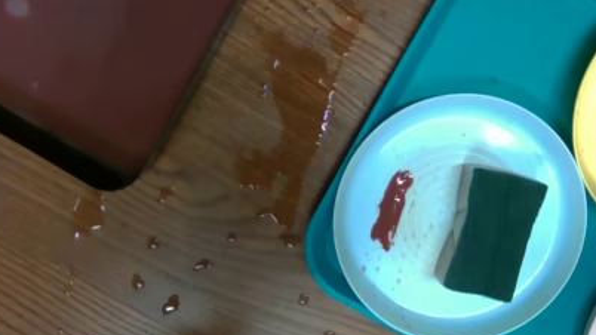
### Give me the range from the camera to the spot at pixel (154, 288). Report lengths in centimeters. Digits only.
38.5

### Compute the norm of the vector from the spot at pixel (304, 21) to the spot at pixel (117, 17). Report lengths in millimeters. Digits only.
135

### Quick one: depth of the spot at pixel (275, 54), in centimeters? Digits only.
36.4

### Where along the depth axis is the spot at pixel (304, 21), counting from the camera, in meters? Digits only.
0.361

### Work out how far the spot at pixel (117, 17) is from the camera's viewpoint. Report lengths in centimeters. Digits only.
36.6

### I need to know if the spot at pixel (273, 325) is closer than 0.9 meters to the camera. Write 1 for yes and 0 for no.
1

